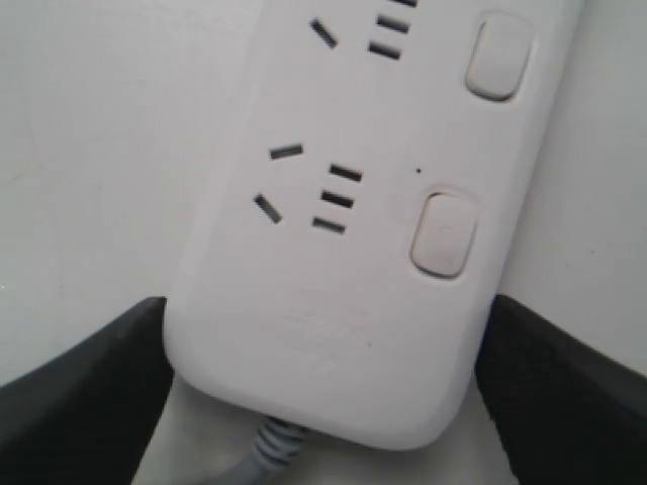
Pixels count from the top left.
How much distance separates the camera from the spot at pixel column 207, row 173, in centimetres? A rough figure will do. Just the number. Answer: 14
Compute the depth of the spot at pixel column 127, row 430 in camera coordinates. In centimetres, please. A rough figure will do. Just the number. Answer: 10
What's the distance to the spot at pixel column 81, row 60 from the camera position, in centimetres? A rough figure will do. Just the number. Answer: 14
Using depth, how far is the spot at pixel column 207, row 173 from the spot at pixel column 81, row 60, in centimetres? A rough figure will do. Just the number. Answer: 5
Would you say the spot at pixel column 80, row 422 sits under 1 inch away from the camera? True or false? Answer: False
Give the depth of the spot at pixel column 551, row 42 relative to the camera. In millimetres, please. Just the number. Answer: 116
